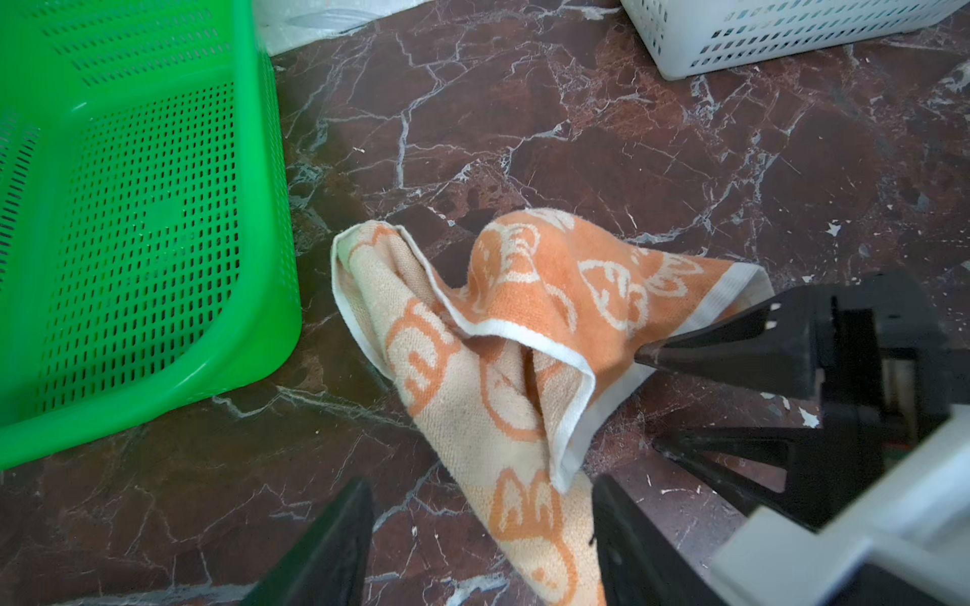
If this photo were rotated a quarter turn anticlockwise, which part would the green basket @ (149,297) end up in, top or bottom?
bottom
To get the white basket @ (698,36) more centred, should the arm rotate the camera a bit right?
yes
